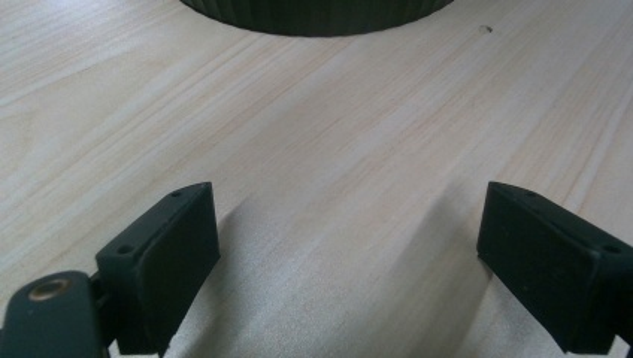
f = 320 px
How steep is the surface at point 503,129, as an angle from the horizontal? About 0 degrees
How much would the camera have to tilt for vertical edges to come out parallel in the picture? About 62 degrees
